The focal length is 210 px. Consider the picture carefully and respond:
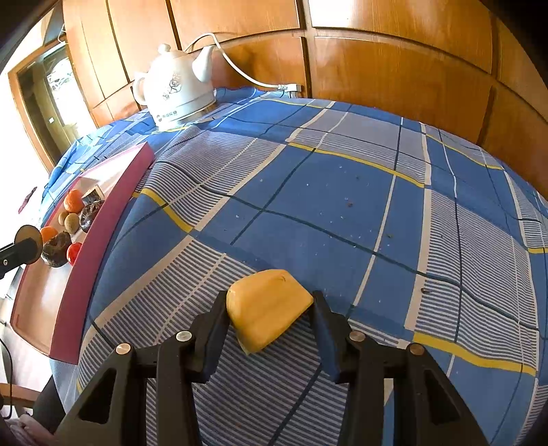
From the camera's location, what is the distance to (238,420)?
0.081m

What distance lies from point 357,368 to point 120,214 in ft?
0.822

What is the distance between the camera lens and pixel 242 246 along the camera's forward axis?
0.504 feet

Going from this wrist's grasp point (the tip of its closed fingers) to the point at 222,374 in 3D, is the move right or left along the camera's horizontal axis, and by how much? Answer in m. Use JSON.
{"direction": "left", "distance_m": 0.028}

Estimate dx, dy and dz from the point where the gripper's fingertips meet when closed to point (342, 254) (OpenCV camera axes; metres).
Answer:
(0.049, -0.026, 0.011)

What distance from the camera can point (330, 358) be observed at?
0.241ft

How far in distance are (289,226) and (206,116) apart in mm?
344

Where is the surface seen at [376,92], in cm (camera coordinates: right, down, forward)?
(21.1, -28.9, 30.1)

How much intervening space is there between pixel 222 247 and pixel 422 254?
154 millimetres

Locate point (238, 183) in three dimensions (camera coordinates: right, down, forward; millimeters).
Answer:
(-31, -55, 202)

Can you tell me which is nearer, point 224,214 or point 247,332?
point 247,332

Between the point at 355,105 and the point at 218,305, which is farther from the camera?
the point at 355,105

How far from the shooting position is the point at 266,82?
0.399 metres

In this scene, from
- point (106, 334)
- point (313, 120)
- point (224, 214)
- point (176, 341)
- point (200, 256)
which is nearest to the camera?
point (176, 341)

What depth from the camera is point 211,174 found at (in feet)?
0.717

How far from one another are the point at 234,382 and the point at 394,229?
0.513 feet

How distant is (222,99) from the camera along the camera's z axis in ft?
1.435

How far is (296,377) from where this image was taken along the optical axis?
0.095 metres

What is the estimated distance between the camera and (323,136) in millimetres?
244

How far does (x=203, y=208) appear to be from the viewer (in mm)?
184

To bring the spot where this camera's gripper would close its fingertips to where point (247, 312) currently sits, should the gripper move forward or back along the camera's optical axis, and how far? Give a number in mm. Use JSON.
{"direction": "back", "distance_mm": 29}

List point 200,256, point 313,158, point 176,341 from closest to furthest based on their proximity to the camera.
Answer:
point 176,341
point 200,256
point 313,158

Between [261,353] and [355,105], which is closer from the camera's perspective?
[261,353]

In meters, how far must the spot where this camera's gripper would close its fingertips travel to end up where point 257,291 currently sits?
0.025

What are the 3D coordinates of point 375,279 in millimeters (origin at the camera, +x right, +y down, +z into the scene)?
(70, 26, 125)

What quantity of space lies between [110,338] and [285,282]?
4.78 inches

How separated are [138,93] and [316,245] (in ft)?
1.808
